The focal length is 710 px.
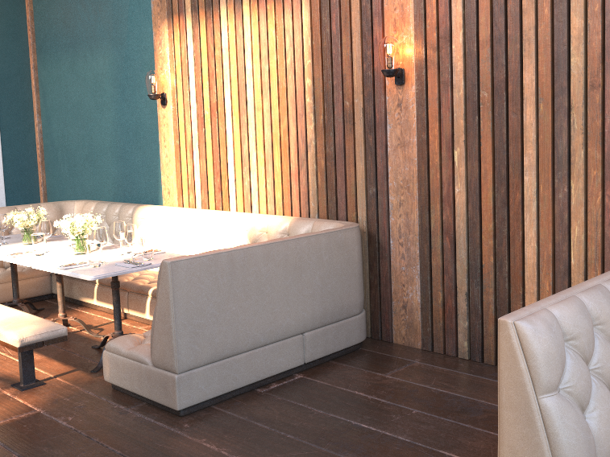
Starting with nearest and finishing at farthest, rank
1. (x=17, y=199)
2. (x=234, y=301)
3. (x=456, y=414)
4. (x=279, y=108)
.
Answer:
(x=456, y=414)
(x=234, y=301)
(x=279, y=108)
(x=17, y=199)

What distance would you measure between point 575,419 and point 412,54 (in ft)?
9.46

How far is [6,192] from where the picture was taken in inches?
331

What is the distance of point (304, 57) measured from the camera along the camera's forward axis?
5311 millimetres

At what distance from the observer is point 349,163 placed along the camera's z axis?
201 inches

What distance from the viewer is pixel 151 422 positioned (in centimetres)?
385

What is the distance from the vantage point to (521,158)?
4.15 meters

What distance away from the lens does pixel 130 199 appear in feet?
24.1

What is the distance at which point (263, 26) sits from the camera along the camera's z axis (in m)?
5.55

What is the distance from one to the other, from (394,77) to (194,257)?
1.88 metres

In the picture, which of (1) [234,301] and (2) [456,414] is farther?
(1) [234,301]

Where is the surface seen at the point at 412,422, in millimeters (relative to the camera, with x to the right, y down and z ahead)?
(550, 995, 3676)

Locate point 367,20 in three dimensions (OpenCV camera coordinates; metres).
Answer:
(0.42, -1.43, 4.82)

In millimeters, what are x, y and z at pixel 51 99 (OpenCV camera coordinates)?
(-2911, -1493, 8292)

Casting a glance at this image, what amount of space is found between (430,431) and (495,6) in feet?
8.02

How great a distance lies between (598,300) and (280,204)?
3.29 metres

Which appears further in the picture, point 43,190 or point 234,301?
point 43,190

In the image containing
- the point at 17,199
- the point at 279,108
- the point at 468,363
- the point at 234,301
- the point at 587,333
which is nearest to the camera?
the point at 587,333

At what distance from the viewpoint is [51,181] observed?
8532 mm

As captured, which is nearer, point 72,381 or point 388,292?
point 72,381

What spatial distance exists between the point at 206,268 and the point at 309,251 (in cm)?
79

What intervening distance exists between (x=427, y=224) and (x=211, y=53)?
256 centimetres

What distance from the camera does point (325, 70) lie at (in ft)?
16.9
